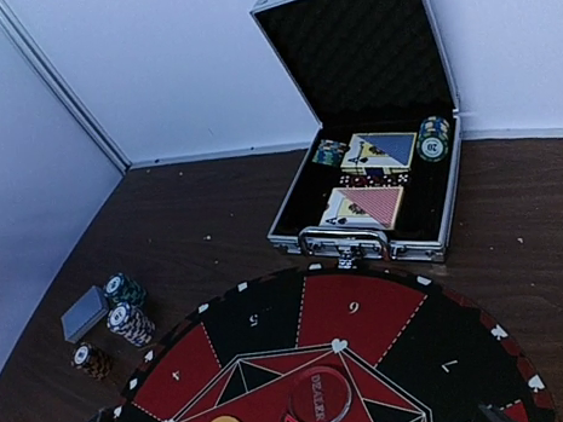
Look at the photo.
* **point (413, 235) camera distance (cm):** 39.2
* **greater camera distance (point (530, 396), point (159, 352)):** point (159, 352)
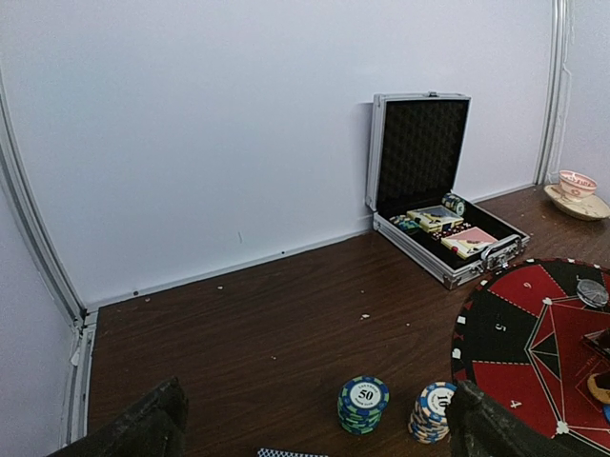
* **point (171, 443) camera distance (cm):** 8.1
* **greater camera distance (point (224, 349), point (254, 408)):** point (224, 349)
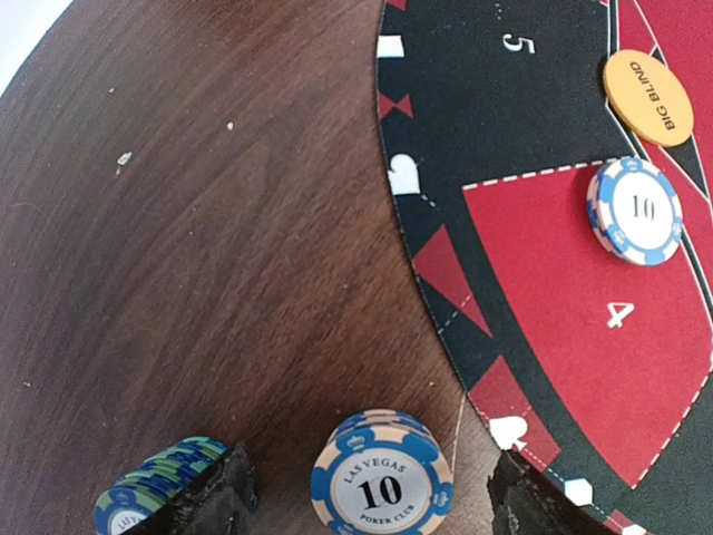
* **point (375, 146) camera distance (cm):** 12.9
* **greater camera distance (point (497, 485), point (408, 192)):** point (408, 192)
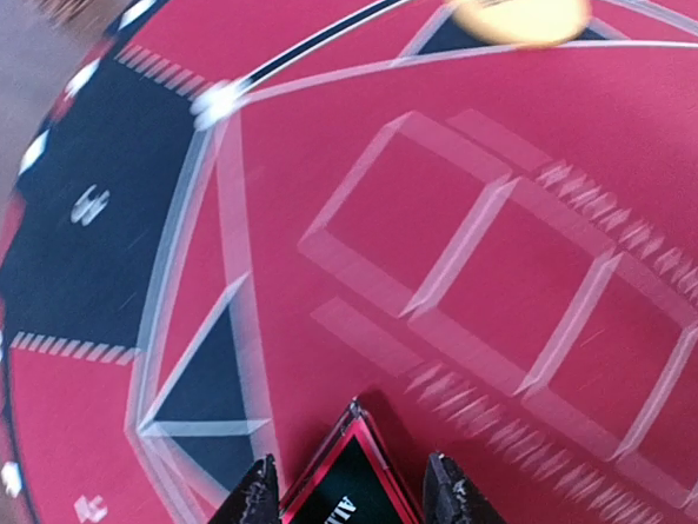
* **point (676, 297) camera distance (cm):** 8.9
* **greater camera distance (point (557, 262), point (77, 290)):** point (77, 290)
